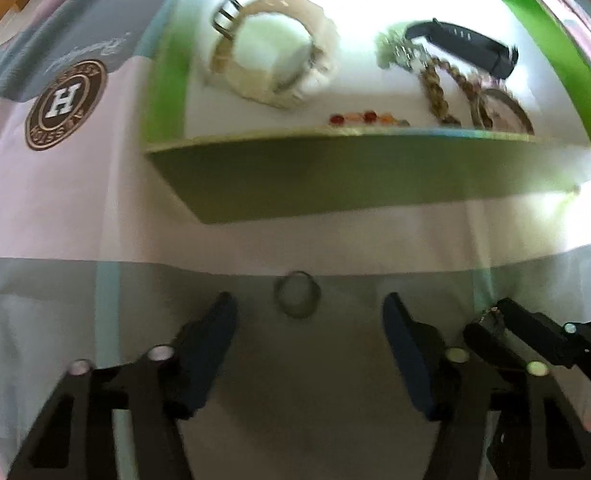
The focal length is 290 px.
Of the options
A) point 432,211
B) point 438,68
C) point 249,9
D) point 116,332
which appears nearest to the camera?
point 249,9

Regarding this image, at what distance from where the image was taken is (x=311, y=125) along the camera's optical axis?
15.2cm

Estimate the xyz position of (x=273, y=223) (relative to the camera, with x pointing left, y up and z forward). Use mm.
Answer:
(11, 8, 140)

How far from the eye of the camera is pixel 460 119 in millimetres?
161

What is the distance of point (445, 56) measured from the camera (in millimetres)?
175

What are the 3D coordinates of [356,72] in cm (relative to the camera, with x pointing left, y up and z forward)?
(-3.8, 10.7, 16.3)

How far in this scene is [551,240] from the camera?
0.488ft

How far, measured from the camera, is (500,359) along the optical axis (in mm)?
106

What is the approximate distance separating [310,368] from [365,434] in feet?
0.155

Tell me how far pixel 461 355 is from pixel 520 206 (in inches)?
5.41

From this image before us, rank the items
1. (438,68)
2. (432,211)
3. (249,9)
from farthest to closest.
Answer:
1. (438,68)
2. (432,211)
3. (249,9)

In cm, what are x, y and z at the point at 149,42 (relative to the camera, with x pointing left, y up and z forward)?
(11.0, 14.2, 16.0)

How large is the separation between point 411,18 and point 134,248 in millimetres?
268

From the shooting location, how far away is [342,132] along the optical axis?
71mm

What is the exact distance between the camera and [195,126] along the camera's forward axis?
0.484 feet

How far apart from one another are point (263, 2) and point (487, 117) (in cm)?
16.2

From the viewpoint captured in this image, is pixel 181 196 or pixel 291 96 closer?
pixel 181 196

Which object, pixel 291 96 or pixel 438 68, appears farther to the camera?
pixel 438 68

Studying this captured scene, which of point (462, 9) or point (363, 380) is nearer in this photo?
point (363, 380)

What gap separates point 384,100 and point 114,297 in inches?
7.40

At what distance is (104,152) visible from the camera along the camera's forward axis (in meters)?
0.142

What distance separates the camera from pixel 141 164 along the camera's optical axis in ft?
0.463

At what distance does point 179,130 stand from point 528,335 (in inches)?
7.71
